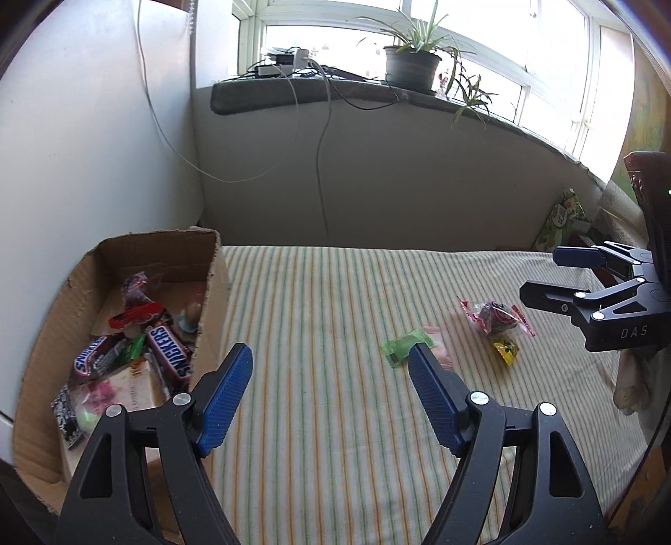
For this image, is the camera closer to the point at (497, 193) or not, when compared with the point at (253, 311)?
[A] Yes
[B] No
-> [B] No
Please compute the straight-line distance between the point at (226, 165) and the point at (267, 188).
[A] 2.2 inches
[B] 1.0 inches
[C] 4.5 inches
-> [C] 4.5 inches
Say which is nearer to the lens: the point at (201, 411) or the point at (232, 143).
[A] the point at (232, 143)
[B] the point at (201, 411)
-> [B] the point at (201, 411)
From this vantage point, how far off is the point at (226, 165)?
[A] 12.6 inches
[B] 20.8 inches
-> [B] 20.8 inches
